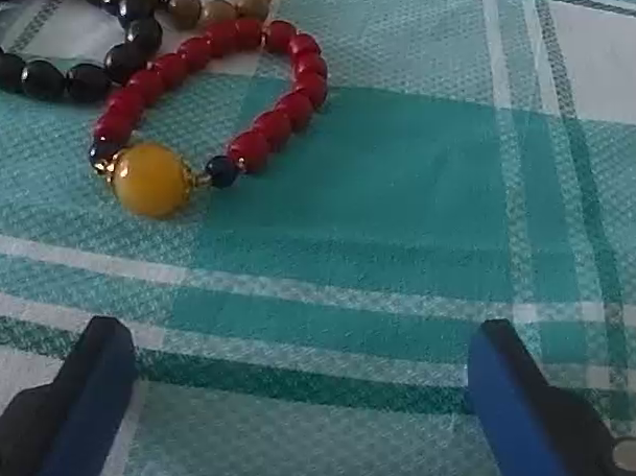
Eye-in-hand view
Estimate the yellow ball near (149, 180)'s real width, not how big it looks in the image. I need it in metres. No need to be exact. 0.02
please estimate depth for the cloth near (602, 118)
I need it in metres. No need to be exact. 0.18
